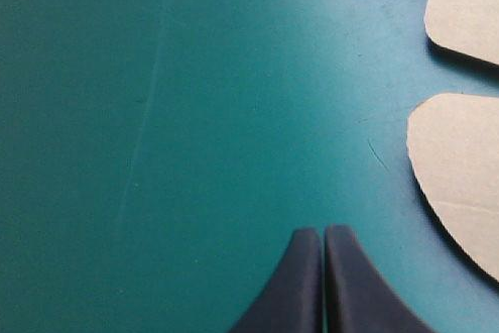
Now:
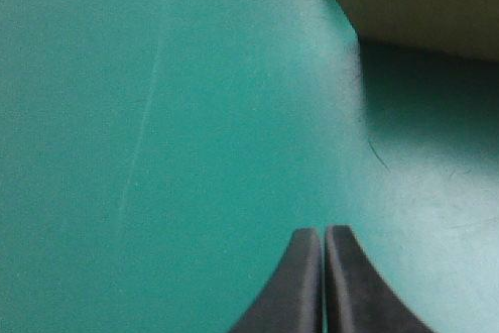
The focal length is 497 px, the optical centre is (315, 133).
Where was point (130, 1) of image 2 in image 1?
[131, 2]
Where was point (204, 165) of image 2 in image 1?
[203, 165]
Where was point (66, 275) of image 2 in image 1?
[65, 275]
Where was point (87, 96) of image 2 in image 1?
[87, 96]
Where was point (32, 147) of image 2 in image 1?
[33, 147]
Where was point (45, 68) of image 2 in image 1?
[46, 68]
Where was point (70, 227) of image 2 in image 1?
[69, 227]
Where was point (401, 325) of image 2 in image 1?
on the gripper
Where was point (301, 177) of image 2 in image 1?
[301, 177]
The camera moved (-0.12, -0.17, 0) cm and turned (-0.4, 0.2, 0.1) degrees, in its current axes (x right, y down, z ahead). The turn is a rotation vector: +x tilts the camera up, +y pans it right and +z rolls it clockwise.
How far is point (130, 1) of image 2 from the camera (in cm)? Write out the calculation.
In image 1: (131, 2)
Lens distortion: small
Corrected for the turn = (131, 2) rotated by (0.4, -0.2, -0.1) degrees = (128, -2)
Parallax in y = -2 - 1 = -3 px, too small to triangulate
Depth ≈ 35.0 cm
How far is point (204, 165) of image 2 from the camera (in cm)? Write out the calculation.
In image 1: (203, 165)
Lens distortion: small
Corrected for the turn = (203, 165) rotated by (0.4, -0.2, -0.1) degrees = (201, 162)
Parallax in x = 201 - 204 = -3 px, too small to triangulate
Depth ≈ 27.8 cm
